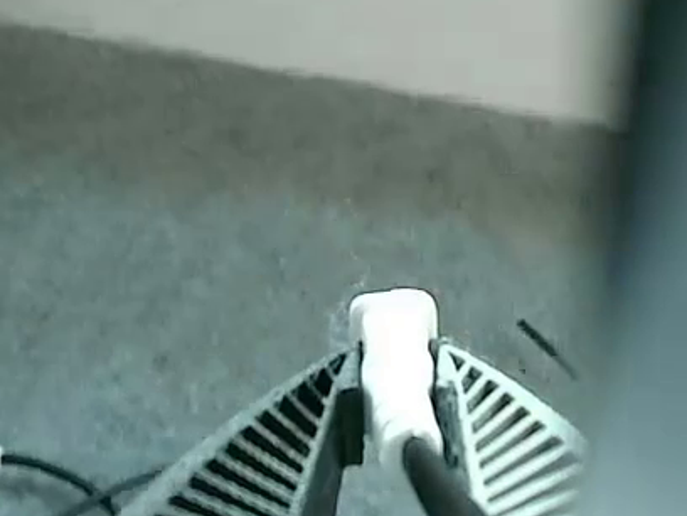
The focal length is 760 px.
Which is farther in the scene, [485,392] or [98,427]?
[98,427]

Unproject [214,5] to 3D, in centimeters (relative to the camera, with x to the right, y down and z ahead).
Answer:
(-6.9, -13.7, 42.2)

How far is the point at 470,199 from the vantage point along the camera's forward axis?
0.42 metres

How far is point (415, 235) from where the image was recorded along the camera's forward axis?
399 millimetres

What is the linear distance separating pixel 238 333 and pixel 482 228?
0.15m

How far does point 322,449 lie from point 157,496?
0.077ft

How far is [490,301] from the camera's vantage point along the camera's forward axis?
38.1 cm

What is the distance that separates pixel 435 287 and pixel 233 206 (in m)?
0.11

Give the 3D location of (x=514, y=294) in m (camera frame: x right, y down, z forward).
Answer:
(0.088, 0.019, 0.387)

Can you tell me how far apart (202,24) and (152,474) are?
9.88 inches

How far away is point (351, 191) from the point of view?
0.41 meters

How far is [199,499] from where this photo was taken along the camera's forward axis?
92 mm

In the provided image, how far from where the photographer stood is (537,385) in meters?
0.35

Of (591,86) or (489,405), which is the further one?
(591,86)

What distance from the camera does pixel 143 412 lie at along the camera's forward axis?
0.31m

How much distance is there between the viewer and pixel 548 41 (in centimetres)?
43.5

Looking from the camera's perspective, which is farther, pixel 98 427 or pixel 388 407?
pixel 98 427

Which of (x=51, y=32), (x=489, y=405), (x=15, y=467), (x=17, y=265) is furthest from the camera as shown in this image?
(x=51, y=32)

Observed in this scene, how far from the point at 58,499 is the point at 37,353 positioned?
0.203 feet

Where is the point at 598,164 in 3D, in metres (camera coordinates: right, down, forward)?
(0.161, -0.059, 0.469)

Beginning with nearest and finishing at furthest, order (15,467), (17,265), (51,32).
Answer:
(15,467)
(17,265)
(51,32)

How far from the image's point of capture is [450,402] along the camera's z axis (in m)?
0.11

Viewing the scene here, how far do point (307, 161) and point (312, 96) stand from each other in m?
0.06
